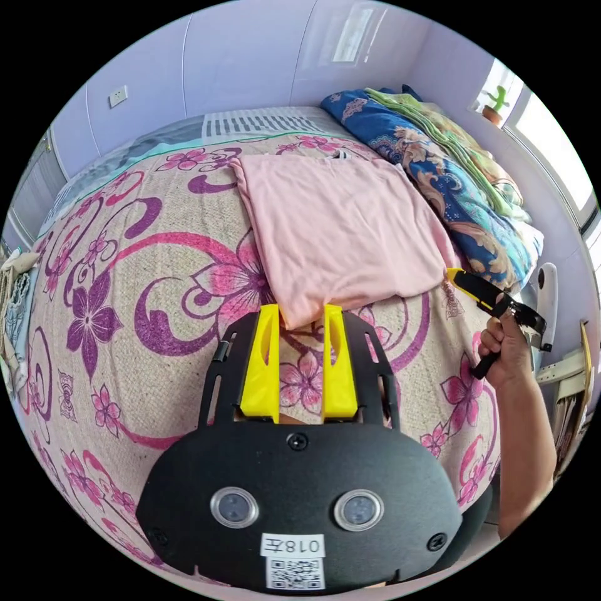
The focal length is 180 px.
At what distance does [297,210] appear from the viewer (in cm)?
28.2

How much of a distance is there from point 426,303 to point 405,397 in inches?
6.50

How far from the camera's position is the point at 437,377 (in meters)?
0.209

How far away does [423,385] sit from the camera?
0.656 ft

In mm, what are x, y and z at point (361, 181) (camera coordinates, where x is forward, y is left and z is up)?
(361, -148, 309)

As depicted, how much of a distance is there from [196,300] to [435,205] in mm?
614

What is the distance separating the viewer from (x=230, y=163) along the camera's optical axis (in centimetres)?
32.1

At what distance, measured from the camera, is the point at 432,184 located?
0.350m

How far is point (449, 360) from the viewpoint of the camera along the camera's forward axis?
22.7 cm

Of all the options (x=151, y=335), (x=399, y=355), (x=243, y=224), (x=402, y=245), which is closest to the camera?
(x=151, y=335)

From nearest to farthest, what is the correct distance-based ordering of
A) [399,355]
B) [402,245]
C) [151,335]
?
[151,335] → [399,355] → [402,245]

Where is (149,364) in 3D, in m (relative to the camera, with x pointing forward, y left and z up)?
(0.156, 0.182, -0.070)

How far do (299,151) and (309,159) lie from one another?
0.065 metres

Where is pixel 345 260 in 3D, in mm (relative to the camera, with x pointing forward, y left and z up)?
(256, -65, 68)

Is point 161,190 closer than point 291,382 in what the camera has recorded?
No

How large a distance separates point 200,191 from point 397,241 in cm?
39.8

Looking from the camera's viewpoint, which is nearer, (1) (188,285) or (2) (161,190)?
(1) (188,285)

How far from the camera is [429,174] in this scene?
0.346 meters

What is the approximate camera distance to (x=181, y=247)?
219mm

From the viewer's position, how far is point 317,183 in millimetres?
323

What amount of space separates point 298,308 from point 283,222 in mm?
151

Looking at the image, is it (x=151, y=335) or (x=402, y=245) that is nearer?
(x=151, y=335)

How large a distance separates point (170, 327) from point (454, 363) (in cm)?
43.5
